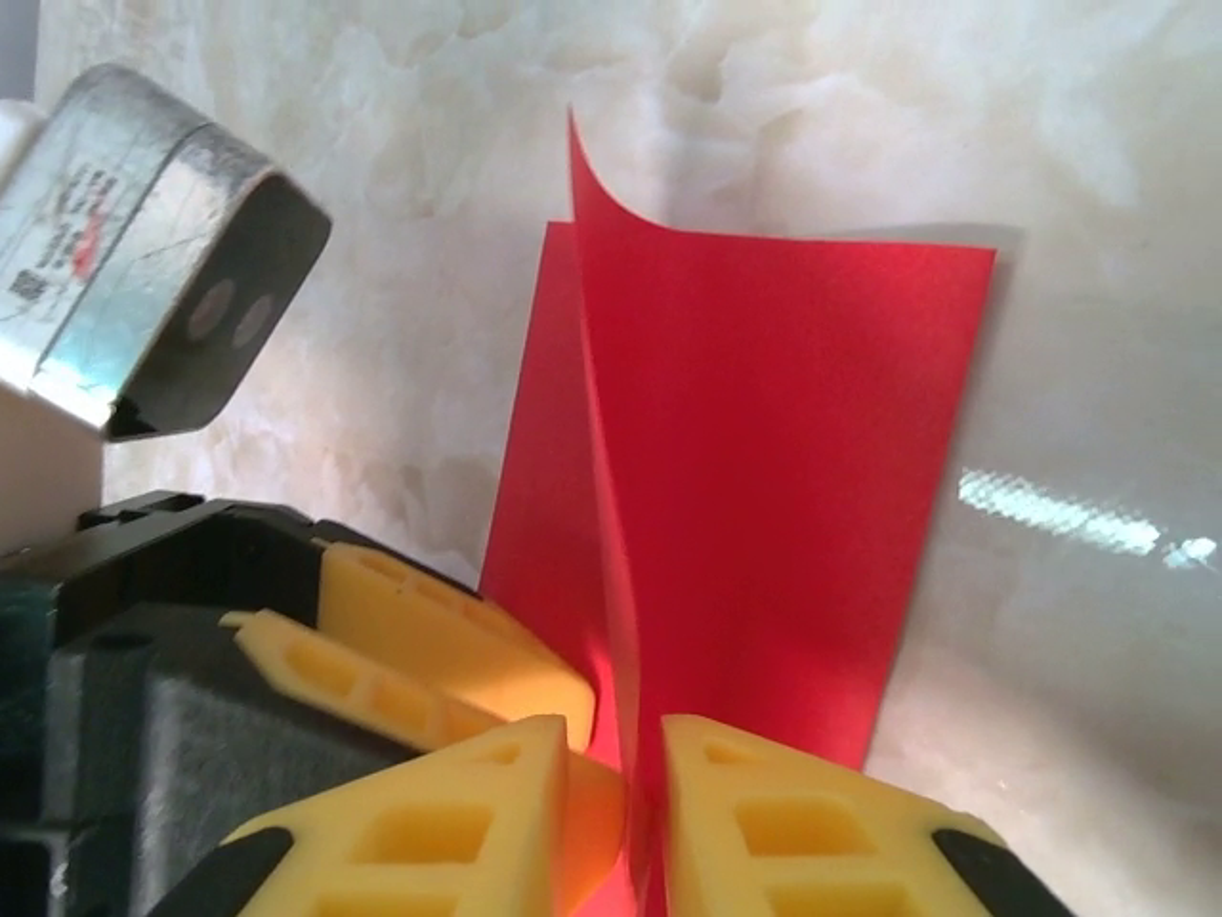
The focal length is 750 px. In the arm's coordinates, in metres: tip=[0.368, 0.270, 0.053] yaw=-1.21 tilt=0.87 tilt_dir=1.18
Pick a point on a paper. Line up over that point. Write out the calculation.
Paper: at (783, 440)
Where the gripper would land: (760, 702)
Offset right in the picture ≈ 0.006 m
Offset up in the picture ≈ 0.042 m
Picture right, in the arm's axes = (cos(yaw), sin(yaw)) = (cos(-1.21), sin(-1.21)) = (0.353, -0.936)
Picture up, in the arm's axes = (-sin(yaw), cos(yaw)) = (0.936, 0.353)
Move = offset right × picture right + offset up × picture up = 0.006 × (0.353, -0.936) + 0.042 × (0.936, 0.353) = (0.041, 0.009) m
Goal = tip + move = (0.368, 0.270) + (0.041, 0.009) = (0.409, 0.279) m
Distance to move = √(0.041² + 0.009²) = 0.042 m
Lined up already (within 0.02 m)? 0.042 ≥ 0.02, so no
